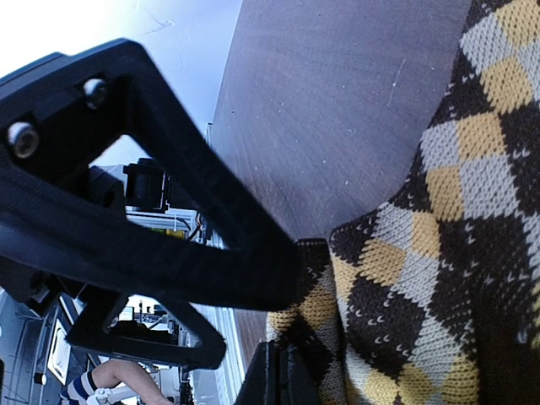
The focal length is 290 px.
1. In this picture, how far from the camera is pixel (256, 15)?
Maybe 0.292 meters.
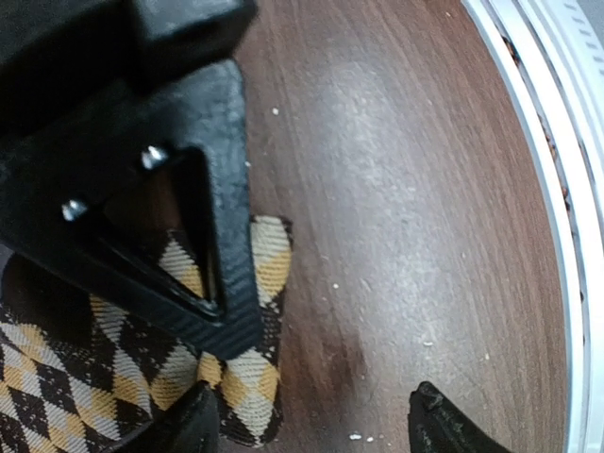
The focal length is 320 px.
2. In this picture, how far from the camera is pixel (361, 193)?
Maybe 0.123 meters.
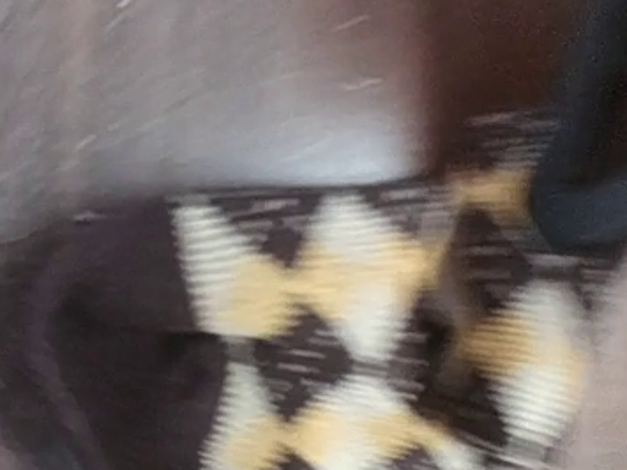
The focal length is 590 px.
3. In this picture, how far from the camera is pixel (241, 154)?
Maybe 0.121 meters.
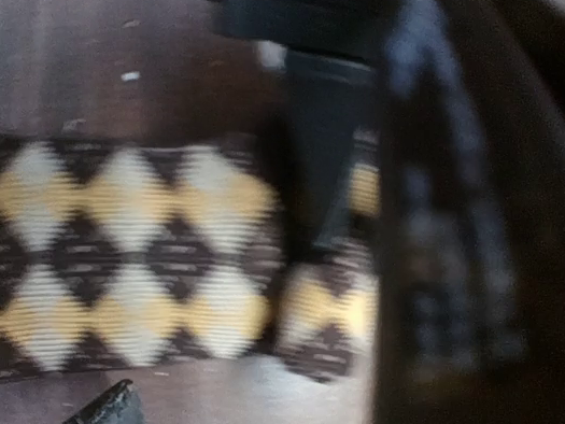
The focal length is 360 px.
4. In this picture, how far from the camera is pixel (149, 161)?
Maybe 0.115 meters.
